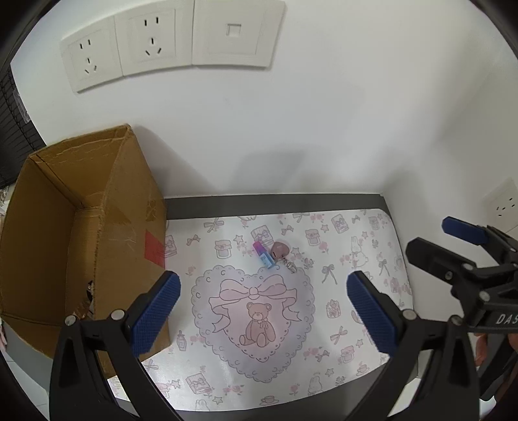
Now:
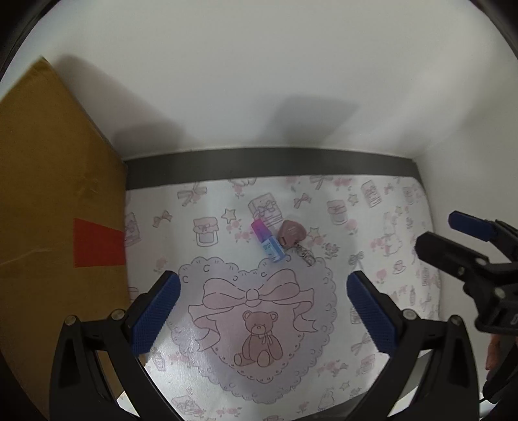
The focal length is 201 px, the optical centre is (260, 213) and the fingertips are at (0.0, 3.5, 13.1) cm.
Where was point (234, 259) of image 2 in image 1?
[241, 267]
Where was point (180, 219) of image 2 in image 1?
[205, 241]
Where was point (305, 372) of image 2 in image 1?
[294, 354]
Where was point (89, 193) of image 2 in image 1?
[152, 216]
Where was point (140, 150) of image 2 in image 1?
[176, 193]
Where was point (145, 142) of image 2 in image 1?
[180, 187]
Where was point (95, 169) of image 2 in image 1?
[154, 202]
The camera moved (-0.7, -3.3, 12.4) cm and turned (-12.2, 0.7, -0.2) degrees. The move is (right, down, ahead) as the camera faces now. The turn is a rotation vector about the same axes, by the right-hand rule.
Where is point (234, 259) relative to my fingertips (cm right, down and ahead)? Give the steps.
In image 1: (241, 267)
Lens distortion: small
Without the rotation = (241, 267) rotated by (12.2, -0.7, 0.2) degrees = (239, 223)
Shift in y = 223 − 259 = -36 px
Pixels from centre = 223 − 213 = 10 px
Depth = (focal length × move down − pixels from centre × move ahead) / shift = (201 × (-3.3) − 10 × 12.4) / (-36) = (-663.3 − 124) / (-36) = -787.3 / (-36) = 21.9 cm
Right of the camera = (x − centre x) × depth / focal length = (234 − 260) × 21.9 / 201 = -2.8 cm
Down from the camera = (y − centre y) × depth / focal length = (259 − 213) × 21.9 / 201 = 5.0 cm
Offset = (right, down, depth) − fingertips = (-2.8, 5.0, 21.9) − (0.0, 3.5, 13.1) = (-2.8, 1.5, 8.8) cm
Is that point where the fingertips would close? no
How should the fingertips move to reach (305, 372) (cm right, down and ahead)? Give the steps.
In image 1: (294, 354)
Lens distortion: too large to triangulate
Depth by eye ≈ 20.0 cm
Right of the camera ≈ 6.0 cm
Down from the camera ≈ 21.2 cm
Offset = (right, down, depth) − fingertips = (6.0, 21.2, 20.0) − (0.0, 3.5, 13.1) = (6.0, 17.7, 6.9) cm
Is that point where the fingertips would close? no
